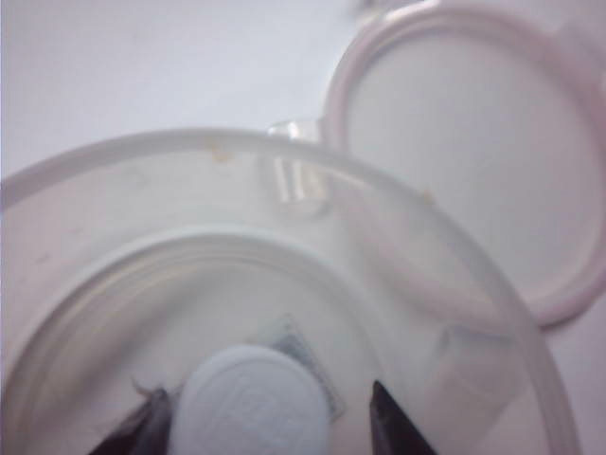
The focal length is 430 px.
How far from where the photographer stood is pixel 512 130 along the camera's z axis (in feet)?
0.672

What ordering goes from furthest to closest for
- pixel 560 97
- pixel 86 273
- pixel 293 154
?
pixel 560 97 > pixel 293 154 > pixel 86 273

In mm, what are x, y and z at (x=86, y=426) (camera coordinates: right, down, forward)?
(-71, 62, 136)

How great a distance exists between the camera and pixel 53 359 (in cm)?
13.7

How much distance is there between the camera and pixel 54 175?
0.150 meters

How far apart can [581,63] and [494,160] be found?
0.295 ft

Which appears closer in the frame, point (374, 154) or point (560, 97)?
point (374, 154)

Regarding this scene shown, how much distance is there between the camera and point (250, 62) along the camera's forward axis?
0.181 meters

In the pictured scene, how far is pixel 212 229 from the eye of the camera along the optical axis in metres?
0.160

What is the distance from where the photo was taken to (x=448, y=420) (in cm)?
16.7

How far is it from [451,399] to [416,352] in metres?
0.023

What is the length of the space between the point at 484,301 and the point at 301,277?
0.077 meters

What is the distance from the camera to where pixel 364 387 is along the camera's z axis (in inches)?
6.35

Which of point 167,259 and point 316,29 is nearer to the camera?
point 167,259

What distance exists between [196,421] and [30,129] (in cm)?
12.6

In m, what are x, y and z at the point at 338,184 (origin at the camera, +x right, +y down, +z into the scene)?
(0.011, -0.018, 0.172)

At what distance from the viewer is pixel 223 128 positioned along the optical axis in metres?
0.171
